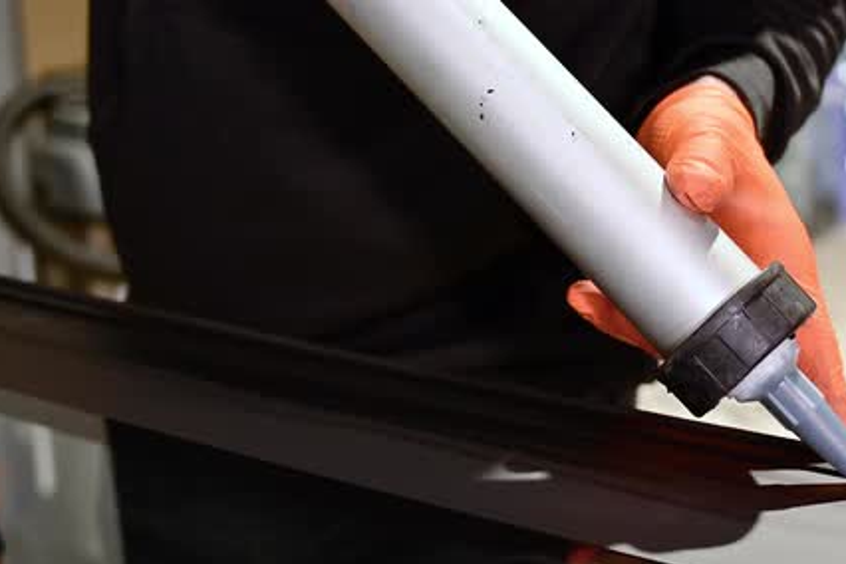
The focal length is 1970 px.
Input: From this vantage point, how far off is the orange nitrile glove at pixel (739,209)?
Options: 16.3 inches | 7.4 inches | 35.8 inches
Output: 35.8 inches
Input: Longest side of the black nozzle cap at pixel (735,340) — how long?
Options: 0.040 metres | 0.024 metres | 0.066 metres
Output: 0.066 metres
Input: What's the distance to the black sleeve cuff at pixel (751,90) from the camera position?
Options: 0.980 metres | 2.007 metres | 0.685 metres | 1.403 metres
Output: 0.980 metres
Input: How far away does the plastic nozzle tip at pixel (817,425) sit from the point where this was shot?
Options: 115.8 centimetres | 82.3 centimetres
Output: 82.3 centimetres
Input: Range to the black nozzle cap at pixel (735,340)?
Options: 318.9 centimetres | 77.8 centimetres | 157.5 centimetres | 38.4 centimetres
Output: 77.8 centimetres
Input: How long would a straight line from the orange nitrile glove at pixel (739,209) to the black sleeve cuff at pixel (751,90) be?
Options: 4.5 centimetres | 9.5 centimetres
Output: 9.5 centimetres
